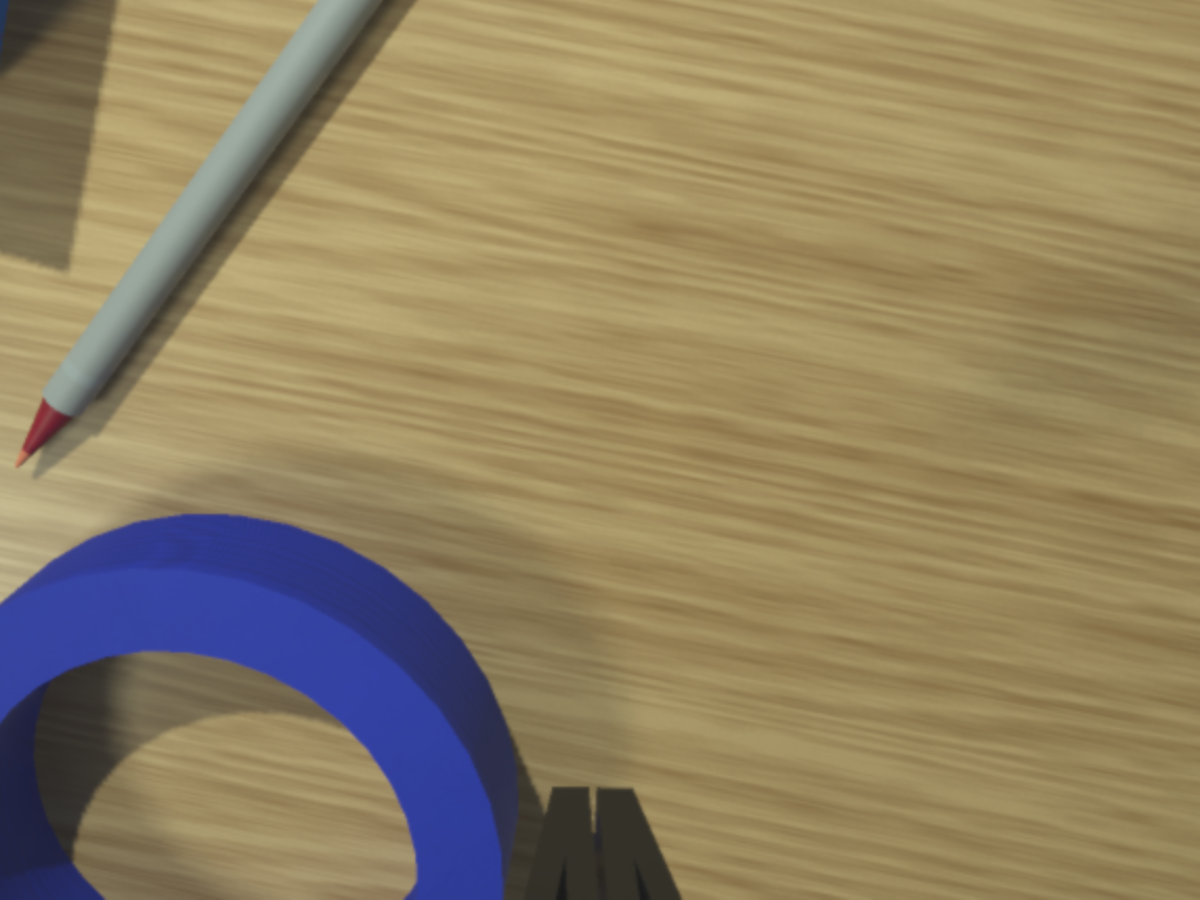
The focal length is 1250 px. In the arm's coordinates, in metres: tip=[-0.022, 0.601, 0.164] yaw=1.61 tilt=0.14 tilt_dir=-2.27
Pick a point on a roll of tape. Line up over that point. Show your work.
Roll of tape: pixel (217, 607)
Spot straight below the gripper: (610, 590)
Gap right in the image ~ -0.060 m
Gap up in the image ~ 0.003 m
Image right, in the arm's axes = (cos(yaw), sin(yaw)) = (cos(1.61), sin(1.61)) = (-0.039, 0.999)
Image up, in the arm's axes = (-sin(yaw), cos(yaw)) = (-0.999, -0.039)
Move = gap right * image right + gap up * image up = -0.060 * (-0.039, 0.999) + 0.003 * (-0.999, -0.039) = (-0.001, -0.060) m
Goal = tip + move = (-0.022, 0.601) + (-0.001, -0.060) = (-0.023, 0.541) m
Distance to move = sqrt((-0.001)**2 + (-0.060)**2) = 0.060 m
Lined up before moving (within 0.02 m)? 0.060 >= 0.02, so no
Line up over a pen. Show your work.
Pen: pixel (238, 158)
Spot straight below the gripper: (610, 590)
Gap right in the image ~ -0.059 m
Gap up in the image ~ 0.070 m
Image right, in the arm's axes = (cos(yaw), sin(yaw)) = (cos(1.61), sin(1.61)) = (-0.039, 0.999)
Image up, in the arm's axes = (-sin(yaw), cos(yaw)) = (-0.999, -0.039)
Move = gap right * image right + gap up * image up = -0.059 * (-0.039, 0.999) + 0.070 * (-0.999, -0.039) = (-0.068, -0.062) m
Goal = tip + move = (-0.022, 0.601) + (-0.068, -0.062) = (-0.090, 0.539) m
Distance to move = sqrt((-0.068)**2 + (-0.062)**2) = 0.092 m
Lined up before moving (within 0.02 m)? 0.092 >= 0.02, so no
